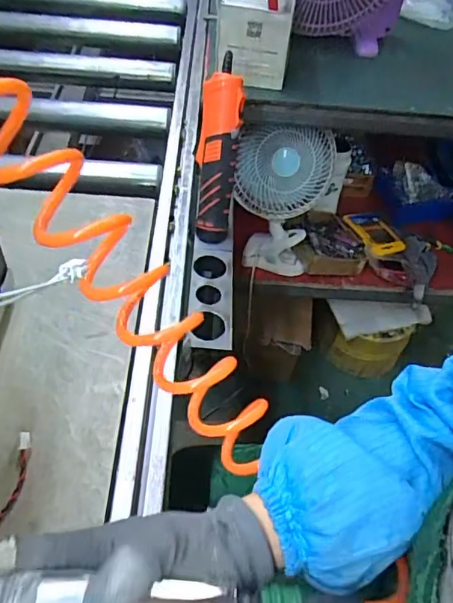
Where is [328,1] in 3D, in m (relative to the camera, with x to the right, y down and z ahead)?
(0.160, -0.471, 0.807)

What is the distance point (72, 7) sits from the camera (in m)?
1.099

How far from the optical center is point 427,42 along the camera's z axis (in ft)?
3.147

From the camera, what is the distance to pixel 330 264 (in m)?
1.074

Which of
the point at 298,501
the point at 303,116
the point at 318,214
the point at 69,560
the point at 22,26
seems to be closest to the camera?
the point at 69,560

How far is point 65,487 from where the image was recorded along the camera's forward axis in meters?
0.417

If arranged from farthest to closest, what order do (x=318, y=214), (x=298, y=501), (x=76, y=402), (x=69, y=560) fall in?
(x=318, y=214) → (x=76, y=402) → (x=298, y=501) → (x=69, y=560)

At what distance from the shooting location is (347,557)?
0.316 m

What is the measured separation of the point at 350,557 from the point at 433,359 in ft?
4.226

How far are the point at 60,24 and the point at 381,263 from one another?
785 mm

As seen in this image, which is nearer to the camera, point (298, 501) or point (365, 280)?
point (298, 501)

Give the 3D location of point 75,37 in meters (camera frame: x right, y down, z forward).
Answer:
(-0.286, -0.502, 0.984)

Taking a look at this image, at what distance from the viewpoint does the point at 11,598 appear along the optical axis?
27.1 centimetres

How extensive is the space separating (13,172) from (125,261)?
277 millimetres

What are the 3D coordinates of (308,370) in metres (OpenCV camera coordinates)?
(0.217, 0.184, 1.357)

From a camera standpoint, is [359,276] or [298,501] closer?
[298,501]

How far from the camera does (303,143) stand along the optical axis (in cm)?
92.8

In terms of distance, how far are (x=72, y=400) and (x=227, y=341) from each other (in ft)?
0.565

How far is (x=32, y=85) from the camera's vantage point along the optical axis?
0.910 m

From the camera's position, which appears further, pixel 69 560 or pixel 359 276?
pixel 359 276

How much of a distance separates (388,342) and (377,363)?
0.126 metres

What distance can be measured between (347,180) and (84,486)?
3.372 ft

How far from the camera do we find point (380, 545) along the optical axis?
31.4 cm
